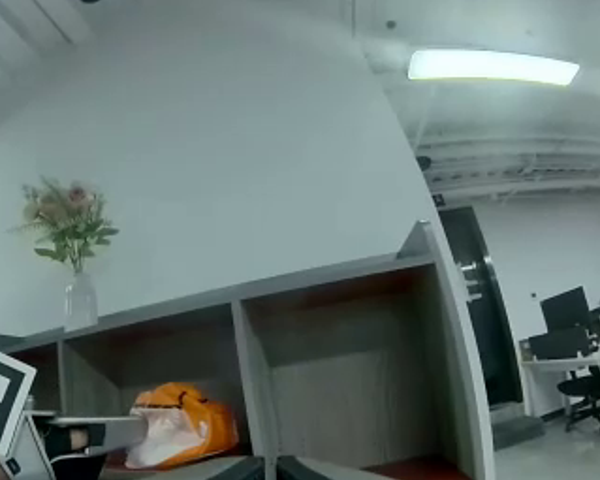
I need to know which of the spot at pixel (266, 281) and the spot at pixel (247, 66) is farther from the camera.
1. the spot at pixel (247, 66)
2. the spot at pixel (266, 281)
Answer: 1. the spot at pixel (247, 66)
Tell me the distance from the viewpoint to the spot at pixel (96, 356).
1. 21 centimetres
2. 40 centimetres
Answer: 2. 40 centimetres
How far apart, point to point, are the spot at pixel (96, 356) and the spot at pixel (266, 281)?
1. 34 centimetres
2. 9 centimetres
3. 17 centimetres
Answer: 1. 34 centimetres
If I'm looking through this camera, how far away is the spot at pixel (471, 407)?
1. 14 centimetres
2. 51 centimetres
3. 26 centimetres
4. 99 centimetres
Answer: 3. 26 centimetres
